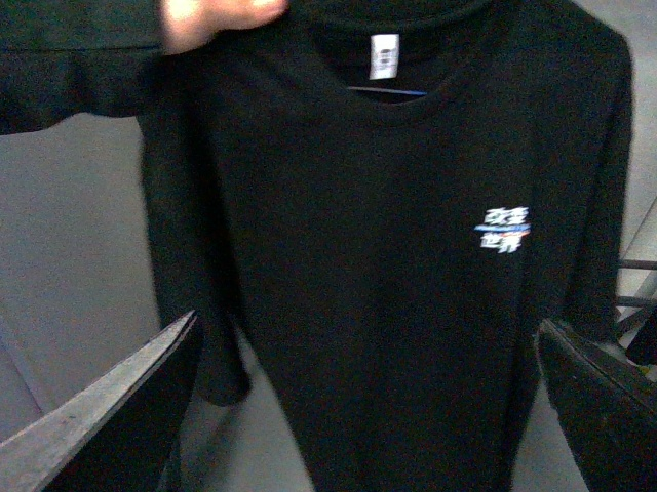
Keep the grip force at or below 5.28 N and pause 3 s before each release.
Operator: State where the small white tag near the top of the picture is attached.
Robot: inside the neckline
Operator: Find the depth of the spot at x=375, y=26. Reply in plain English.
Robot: It's about 26.9cm away.
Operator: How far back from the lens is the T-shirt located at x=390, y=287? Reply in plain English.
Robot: Close to 37.2cm.
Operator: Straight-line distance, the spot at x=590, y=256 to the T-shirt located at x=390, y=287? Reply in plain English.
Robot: Best guess: 21.3cm.
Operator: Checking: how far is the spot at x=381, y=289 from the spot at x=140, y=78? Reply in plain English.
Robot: Best guess: 25.0cm.
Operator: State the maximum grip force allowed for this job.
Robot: 5.28 N
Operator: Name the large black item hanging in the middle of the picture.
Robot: a long-sleeved sweatshirt
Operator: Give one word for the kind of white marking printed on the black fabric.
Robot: characters
